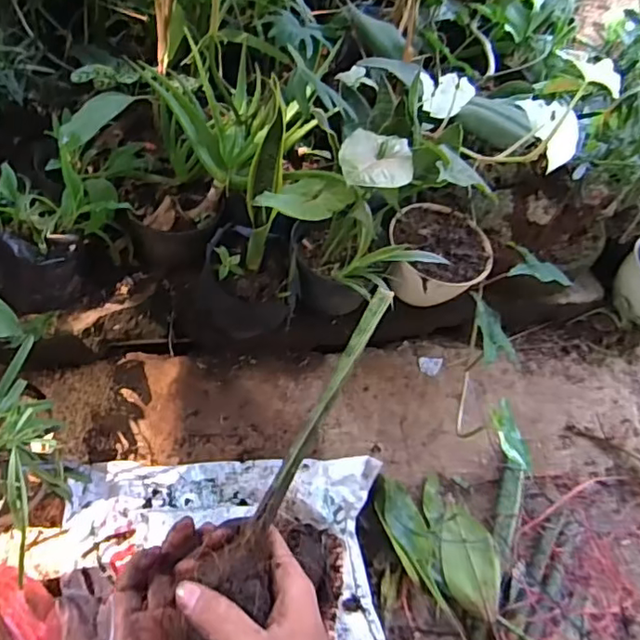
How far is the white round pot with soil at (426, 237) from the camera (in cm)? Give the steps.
Endpoints: (428, 202), (428, 308)
Actual size ≈ 16.0 cm
Size in pixels = 308 - 202 = 106 px
Focal length ≈ 560 px
Distance from the camera = focal length × actual size / size in pixels = 560 × 16.0 / 106 = 84.5 cm
